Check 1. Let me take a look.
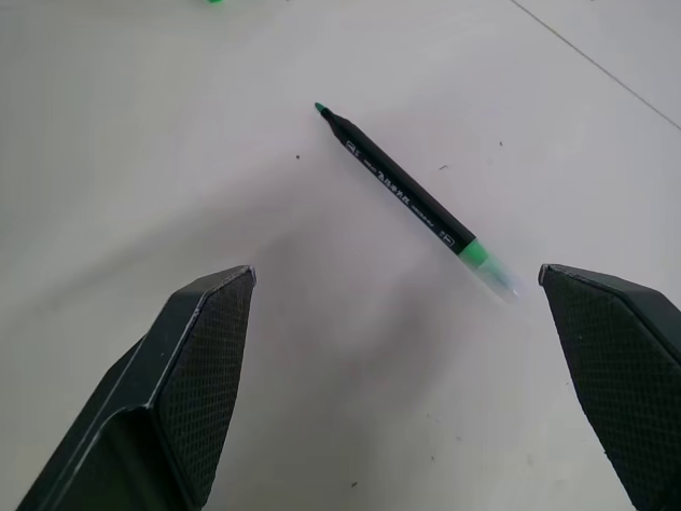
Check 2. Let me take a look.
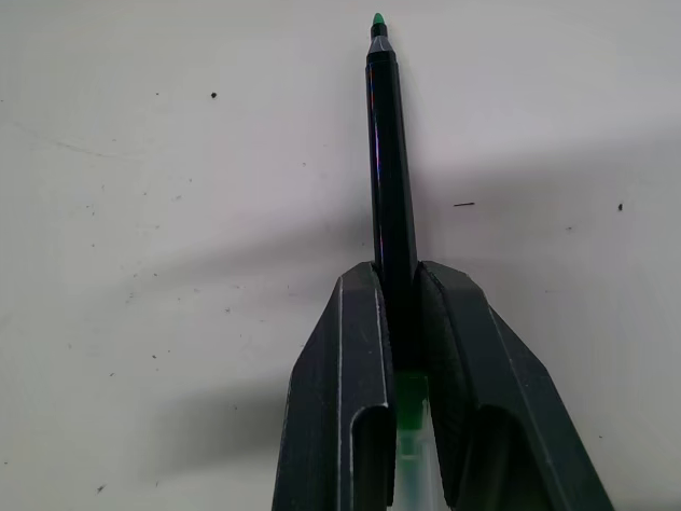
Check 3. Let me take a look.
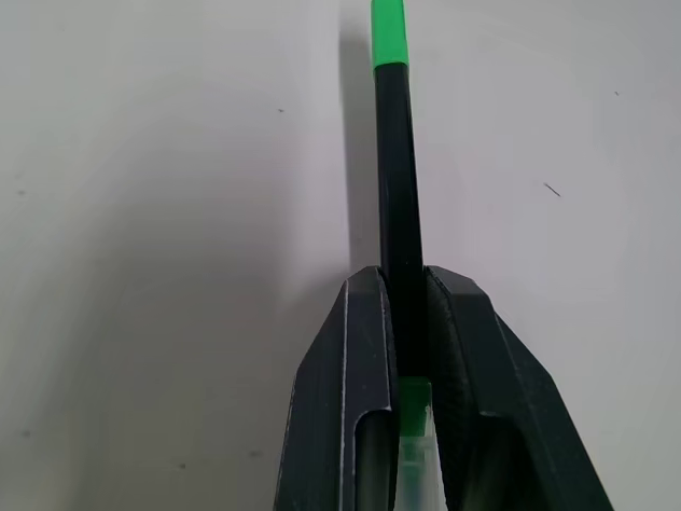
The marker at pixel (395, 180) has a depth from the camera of 0.097 m.
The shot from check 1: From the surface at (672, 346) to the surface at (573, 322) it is 0.027 m.
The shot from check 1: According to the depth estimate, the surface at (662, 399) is 0.063 m from the camera.
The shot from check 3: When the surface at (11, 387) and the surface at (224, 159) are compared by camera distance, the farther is the surface at (224, 159).
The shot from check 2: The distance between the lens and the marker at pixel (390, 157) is 0.097 m.
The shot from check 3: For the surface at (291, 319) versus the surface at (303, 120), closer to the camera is the surface at (291, 319).
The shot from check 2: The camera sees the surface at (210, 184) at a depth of 0.117 m.
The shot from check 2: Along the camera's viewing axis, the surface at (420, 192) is 0.109 m out.
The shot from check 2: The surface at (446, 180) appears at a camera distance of 0.109 m.
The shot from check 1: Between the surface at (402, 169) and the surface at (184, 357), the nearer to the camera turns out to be the surface at (184, 357).
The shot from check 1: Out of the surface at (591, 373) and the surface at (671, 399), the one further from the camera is the surface at (591, 373).
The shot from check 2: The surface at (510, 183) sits 0.108 m from the camera.
